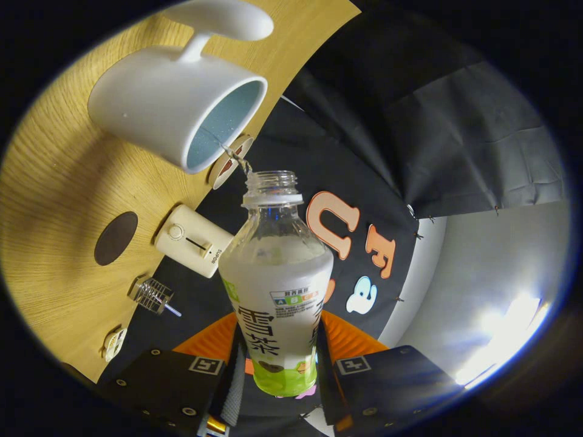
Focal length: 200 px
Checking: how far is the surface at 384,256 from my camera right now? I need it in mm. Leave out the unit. 1064
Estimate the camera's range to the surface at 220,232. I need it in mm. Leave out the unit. 404
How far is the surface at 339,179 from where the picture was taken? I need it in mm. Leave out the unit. 973
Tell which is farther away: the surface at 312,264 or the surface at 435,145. surface at 435,145
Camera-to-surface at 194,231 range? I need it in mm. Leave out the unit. 363
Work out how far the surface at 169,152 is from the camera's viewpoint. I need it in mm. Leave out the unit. 69
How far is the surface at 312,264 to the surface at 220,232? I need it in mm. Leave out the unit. 359
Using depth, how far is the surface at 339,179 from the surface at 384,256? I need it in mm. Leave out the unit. 572
